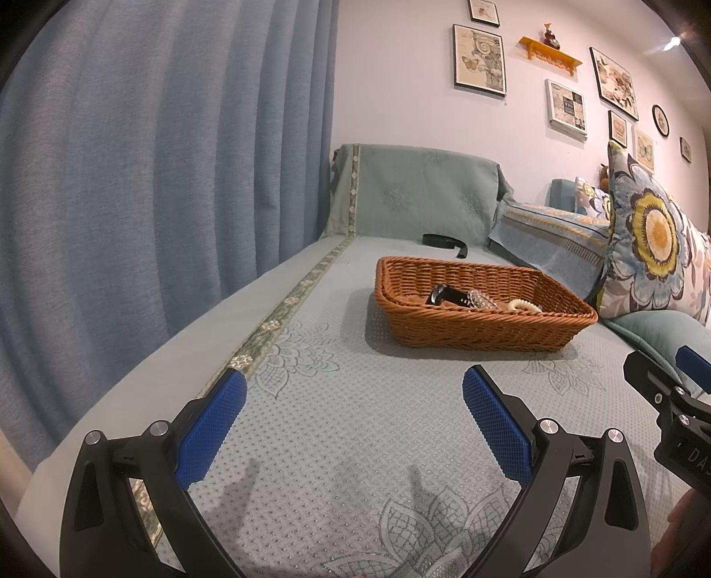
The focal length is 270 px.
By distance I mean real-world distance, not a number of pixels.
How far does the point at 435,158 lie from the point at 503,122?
0.526 metres

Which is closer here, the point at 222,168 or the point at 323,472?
the point at 323,472

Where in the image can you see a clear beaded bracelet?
[481,299]

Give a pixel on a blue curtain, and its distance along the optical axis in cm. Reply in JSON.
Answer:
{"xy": [156, 178], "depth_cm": 33.0}

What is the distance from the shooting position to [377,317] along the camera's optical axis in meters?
0.367

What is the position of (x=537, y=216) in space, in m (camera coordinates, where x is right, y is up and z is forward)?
(0.642, 0.274, 0.783)

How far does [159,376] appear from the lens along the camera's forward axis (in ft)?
0.741

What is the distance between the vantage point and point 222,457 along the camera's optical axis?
14.9cm

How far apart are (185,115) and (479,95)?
1.432 metres

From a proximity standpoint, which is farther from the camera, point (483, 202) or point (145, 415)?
point (483, 202)

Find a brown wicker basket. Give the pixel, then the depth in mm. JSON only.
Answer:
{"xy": [485, 328], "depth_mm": 264}

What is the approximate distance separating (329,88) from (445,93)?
2.001 feet

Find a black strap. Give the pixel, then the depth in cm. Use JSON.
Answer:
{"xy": [445, 242], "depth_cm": 103.3}

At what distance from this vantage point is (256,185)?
0.676 metres

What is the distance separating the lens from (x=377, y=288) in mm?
290

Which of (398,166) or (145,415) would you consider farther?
(398,166)

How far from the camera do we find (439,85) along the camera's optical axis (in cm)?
108.5

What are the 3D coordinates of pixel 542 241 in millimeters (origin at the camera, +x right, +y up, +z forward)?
(594, 167, 710)

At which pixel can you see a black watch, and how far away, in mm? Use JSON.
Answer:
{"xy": [446, 295], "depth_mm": 323}

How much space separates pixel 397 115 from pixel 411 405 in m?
1.412

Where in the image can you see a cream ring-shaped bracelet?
[525, 304]

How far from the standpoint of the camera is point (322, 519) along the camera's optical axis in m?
0.116

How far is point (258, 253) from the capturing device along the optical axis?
73.3 cm
